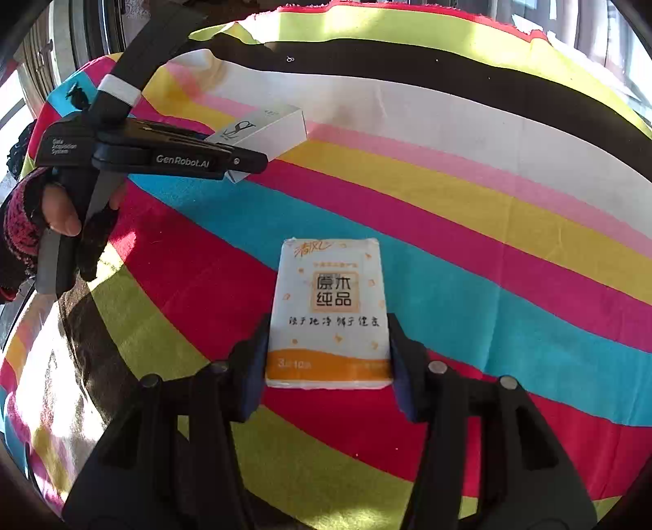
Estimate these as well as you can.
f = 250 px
Q: Report the depth value at the spot at pixel (517, 268). Reply in plain English.
A: Estimated at 13 centimetres.
Q: Report the depth value at the tissue pack @ (330, 314). Reply in plain English.
A: Estimated at 10 centimetres.
Q: Report the depth value at the spot at pixel (335, 409). Reply in plain English.
A: Estimated at 9 centimetres.
Q: Report the depth value at the spot at pixel (396, 413). Reply in plain English.
A: Estimated at 9 centimetres.
Q: Report the depth value at the spot at pixel (206, 435). Reply in plain English.
A: Estimated at 5 centimetres.
Q: Report the depth value at the spot at pixel (355, 157). Reply in plain English.
A: Estimated at 21 centimetres.
Q: Of the spot at pixel (247, 283) and the spot at pixel (152, 207), which lies nearer to the camera? Reply in plain English.
A: The spot at pixel (247, 283) is the nearer one.
